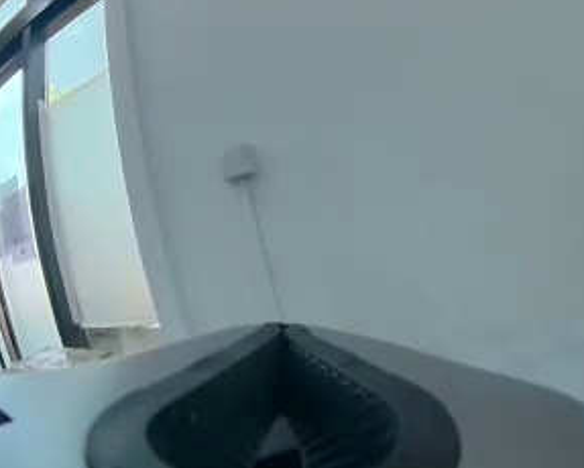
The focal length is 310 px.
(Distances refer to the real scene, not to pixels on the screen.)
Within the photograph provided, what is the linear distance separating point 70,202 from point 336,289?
1.391 meters

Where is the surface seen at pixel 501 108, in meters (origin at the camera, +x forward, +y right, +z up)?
(0.608, 0.503, 0.280)

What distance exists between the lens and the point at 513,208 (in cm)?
63.6

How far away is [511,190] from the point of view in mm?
632

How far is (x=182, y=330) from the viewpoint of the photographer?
0.873m

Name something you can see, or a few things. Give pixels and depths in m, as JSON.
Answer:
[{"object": "bare white wall", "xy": [493, 78], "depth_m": 0.600}]

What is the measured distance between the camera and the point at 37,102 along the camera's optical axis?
1.339m

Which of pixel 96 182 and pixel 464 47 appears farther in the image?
pixel 96 182

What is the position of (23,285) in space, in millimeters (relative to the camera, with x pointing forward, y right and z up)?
(1539, -1624, -379)

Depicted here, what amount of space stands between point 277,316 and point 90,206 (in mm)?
1099

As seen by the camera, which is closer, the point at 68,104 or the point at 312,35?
the point at 312,35

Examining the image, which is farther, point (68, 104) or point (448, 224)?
point (68, 104)

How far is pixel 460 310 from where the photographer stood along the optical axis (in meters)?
0.697

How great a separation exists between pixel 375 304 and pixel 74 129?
5.161 ft

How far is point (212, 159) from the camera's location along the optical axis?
79.8 centimetres

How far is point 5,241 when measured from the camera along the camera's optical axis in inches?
60.88

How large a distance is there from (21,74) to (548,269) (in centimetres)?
260.0

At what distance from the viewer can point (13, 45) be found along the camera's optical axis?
1.311 m
